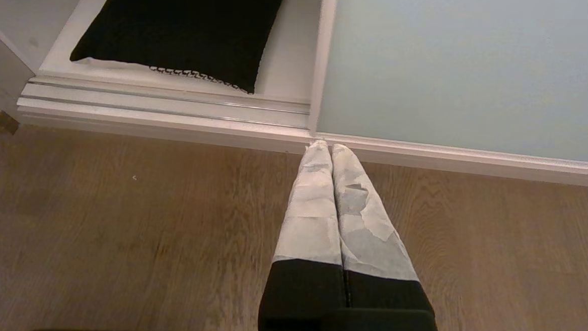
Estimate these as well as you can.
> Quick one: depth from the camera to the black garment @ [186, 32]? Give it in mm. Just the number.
741
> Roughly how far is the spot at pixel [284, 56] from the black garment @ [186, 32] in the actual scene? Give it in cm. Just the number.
23.9
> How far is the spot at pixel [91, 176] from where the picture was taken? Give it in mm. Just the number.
749
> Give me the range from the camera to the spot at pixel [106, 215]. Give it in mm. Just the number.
710
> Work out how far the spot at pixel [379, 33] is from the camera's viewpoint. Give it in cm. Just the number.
47.3
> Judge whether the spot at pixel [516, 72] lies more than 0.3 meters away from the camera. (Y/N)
Y
